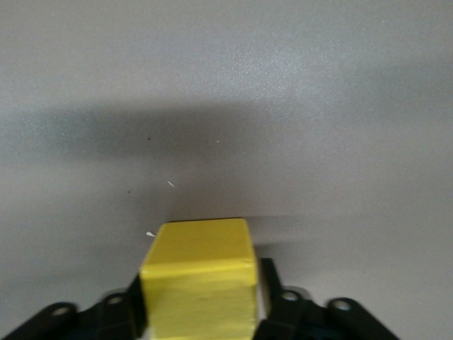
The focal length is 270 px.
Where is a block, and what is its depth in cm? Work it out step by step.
Pixel: (199, 276)
Edges: (140, 279), (257, 279)
Apparent span = 257 - 140 = 117 px
Actual span ≈ 4.9 cm
Distance = focal length * actual span / apparent span = 270 * 4.9 / 117 = 11.3 cm
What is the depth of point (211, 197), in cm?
16.1
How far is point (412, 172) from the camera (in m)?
0.161
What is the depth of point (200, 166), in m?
0.157
